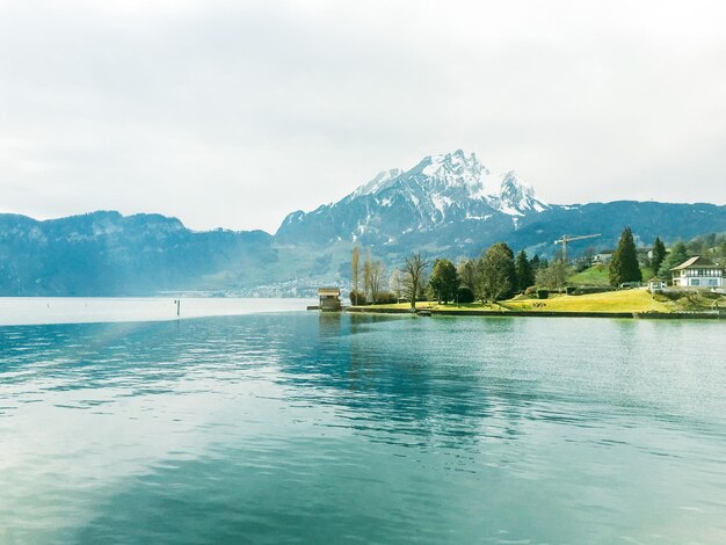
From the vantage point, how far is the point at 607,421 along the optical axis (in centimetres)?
3453

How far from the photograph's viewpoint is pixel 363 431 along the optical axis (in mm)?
31672

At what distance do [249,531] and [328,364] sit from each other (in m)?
45.3

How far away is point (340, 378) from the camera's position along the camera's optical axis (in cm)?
5284

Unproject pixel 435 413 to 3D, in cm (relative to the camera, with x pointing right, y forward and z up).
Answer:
(439, 3662, -854)

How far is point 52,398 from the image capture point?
139ft

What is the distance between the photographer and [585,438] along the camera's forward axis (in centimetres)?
3017

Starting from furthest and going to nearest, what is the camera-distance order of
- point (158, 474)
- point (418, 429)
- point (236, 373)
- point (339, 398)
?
point (236, 373) > point (339, 398) > point (418, 429) > point (158, 474)

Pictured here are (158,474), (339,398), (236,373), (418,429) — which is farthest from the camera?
(236,373)

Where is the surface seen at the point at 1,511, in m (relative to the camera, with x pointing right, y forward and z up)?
(-11.92, 19.94, -7.90)

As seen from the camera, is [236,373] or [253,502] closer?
[253,502]

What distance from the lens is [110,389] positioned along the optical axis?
4656 cm

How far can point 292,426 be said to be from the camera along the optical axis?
33156mm

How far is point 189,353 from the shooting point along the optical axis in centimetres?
7594

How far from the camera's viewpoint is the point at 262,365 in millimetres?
62000

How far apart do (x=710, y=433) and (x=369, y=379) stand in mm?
26924

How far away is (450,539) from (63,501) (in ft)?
44.0

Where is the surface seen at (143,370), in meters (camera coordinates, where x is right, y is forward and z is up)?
(-21.25, 58.44, -9.48)

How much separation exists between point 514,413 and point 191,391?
76.8ft

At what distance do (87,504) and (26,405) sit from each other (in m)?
22.7

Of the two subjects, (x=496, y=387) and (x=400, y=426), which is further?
(x=496, y=387)

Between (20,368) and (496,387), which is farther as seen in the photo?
(20,368)

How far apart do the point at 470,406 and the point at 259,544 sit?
938 inches
